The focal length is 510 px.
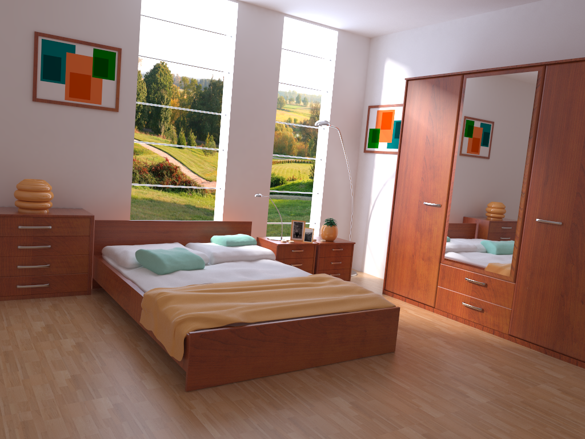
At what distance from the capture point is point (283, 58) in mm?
7095

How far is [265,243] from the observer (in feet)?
15.2

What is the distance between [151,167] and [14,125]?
276 cm

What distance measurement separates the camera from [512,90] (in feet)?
12.1

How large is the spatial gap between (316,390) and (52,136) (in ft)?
9.43

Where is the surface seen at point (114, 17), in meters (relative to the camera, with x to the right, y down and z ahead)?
(-1.45, -1.64, 4.12)

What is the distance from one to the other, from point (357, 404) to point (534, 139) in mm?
2289

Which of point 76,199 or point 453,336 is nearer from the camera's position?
point 453,336

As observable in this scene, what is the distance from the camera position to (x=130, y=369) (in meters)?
2.66

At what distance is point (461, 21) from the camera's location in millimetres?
4627

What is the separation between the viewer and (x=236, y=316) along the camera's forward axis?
8.65 feet

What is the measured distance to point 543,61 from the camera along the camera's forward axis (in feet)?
13.1

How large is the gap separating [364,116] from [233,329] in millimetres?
3743

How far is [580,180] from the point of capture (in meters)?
3.30

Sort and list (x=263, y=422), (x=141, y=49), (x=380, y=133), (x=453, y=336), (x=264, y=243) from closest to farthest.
(x=263, y=422) < (x=453, y=336) < (x=264, y=243) < (x=380, y=133) < (x=141, y=49)

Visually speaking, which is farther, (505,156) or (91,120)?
(91,120)

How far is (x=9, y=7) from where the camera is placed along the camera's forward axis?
3.71 metres

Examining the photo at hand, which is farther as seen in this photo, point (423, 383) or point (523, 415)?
point (423, 383)

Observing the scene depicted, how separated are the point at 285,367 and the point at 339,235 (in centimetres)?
312

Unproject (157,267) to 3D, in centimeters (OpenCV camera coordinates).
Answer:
(-92, 33, 347)

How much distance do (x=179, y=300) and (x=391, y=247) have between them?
2.43m

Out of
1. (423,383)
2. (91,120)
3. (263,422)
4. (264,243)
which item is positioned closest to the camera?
(263,422)

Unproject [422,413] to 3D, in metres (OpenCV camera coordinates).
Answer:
(0.63, 0.94, 2.46)
